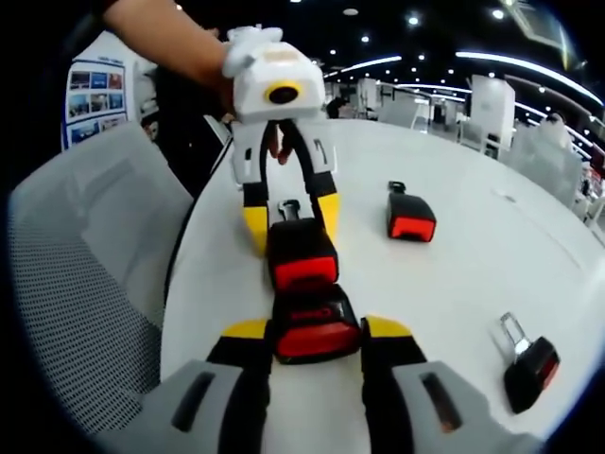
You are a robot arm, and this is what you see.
Operator: Which is nearest the camera out of the surface at (360, 259) and the surface at (292, 393)? Answer in JSON.
Robot: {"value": "surface at (292, 393)"}
Operator: Estimate the camera's range to the surface at (300, 187). Give it in mm. Answer in JSON.
Robot: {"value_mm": 309}
Operator: Work out how far the surface at (294, 360) is from the camera's viewpoint. Give it in mm. Answer in JSON.
Robot: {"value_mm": 97}
Operator: I'd like to know the distance between the surface at (351, 177) and the surface at (441, 241). Give it in mm. Answer in JSON.
Robot: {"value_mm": 199}
Operator: How far into the scene is the surface at (461, 195), counting from the camera (mm)? Answer in JSON.
Robot: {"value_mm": 281}
Operator: Give an estimate of the distance between the surface at (292, 393) and the surface at (294, 360). Give it in mm. Answer in JSON.
Robot: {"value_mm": 22}
